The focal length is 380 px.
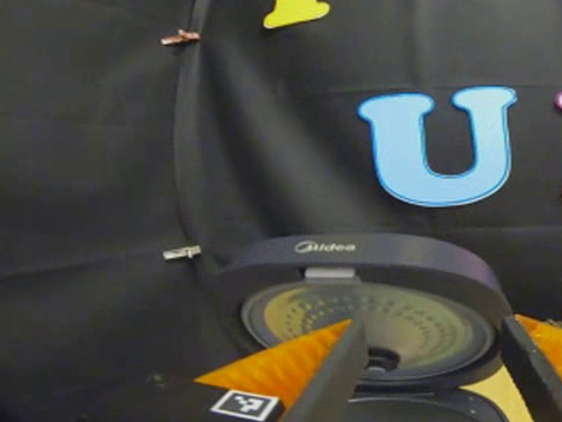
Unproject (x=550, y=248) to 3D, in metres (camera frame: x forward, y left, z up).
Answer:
(0.632, -0.549, -0.105)

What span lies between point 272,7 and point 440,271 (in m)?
1.019

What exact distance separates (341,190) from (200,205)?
1.419ft

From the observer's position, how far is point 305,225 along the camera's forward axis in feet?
3.010

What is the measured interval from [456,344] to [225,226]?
846 millimetres

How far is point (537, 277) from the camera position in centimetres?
65.6

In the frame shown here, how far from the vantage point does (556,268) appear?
0.629 metres

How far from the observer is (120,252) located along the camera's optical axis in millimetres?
970

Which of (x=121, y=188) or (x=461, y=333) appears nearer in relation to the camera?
(x=461, y=333)

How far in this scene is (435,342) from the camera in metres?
0.291

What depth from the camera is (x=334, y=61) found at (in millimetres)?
835

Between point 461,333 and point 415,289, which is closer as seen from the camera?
point 415,289

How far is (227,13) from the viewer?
1007 mm

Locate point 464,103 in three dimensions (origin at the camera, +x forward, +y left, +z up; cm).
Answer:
(68.7, -37.6, 26.0)

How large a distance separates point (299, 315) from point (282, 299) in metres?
0.029

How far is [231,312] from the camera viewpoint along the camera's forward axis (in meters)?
0.311

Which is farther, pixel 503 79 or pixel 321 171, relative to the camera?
pixel 321 171
